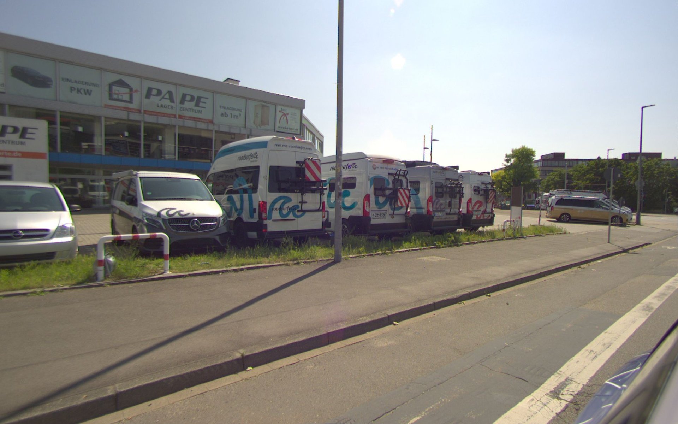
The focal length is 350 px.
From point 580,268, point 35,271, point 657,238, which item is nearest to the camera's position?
point 35,271

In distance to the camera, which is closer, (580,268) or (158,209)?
(158,209)

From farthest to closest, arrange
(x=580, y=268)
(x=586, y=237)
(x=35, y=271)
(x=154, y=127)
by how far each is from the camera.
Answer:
(x=154, y=127)
(x=586, y=237)
(x=580, y=268)
(x=35, y=271)

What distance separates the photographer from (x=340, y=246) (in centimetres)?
767

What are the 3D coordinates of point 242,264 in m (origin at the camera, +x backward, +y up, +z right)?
(-6.61, -1.02, -1.74)

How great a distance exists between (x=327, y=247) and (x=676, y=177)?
9269 cm

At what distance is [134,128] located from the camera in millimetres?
31294

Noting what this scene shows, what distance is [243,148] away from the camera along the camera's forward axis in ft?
31.1

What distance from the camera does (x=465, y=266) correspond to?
305 inches

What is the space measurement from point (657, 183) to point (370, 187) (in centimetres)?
8903

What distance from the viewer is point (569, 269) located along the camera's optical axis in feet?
28.3

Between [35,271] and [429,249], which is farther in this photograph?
[429,249]

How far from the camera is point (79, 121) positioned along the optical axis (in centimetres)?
2849

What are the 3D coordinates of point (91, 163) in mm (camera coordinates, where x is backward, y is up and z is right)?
(-25443, 3119, -17655)

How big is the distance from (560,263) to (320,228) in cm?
611

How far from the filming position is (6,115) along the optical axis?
22.3 metres

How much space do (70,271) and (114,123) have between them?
28.8 m

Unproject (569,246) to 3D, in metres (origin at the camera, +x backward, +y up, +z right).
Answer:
(-12.03, -1.26, 8.05)

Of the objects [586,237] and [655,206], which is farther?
[655,206]

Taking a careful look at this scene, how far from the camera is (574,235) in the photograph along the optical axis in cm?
1541

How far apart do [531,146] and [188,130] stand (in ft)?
236

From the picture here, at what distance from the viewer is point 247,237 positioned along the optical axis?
8.96 m

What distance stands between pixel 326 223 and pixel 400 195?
101 inches
